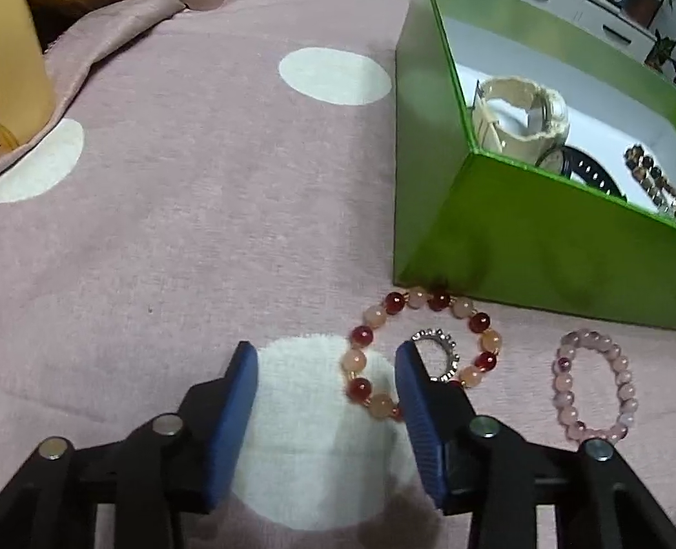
Question: Could you estimate how much farther the counter @ (170,227) is from the camera than the green box @ (550,241) in inches? Roughly is fine. Answer in a sentence.
Answer: The counter @ (170,227) sits deeper in the scene than the green box @ (550,241), by 1in.

Question: Checking: how far is the surface at (268,11) from my camera right now in inches? Roughly is fine. Answer in a sentence.
Answer: The distance between the lens and the surface at (268,11) is 10in.

Question: What depth does the camera see the surface at (369,359) at in inches? Roughly is fine. Answer in a sentence.
Answer: From the lens, the surface at (369,359) is about 6in away.

Question: Judge whether the surface at (274,76) lies more than 3in away from the camera. (Y/N)
Answer: Y.

Question: Report the depth value at the surface at (86,257). I need it in inches. Roughly is fine. Answer in a sentence.
Answer: The depth at the surface at (86,257) is 5in.

Question: Guess how far the surface at (636,396) is from the lens. I need it in inches. Roughly is fine. Answer in a sentence.
Answer: Along the camera's viewing axis, the surface at (636,396) is 6in out.

Question: Let me know whether the surface at (624,395) is farther from the camera than 3in. (Y/N)
Answer: Y.

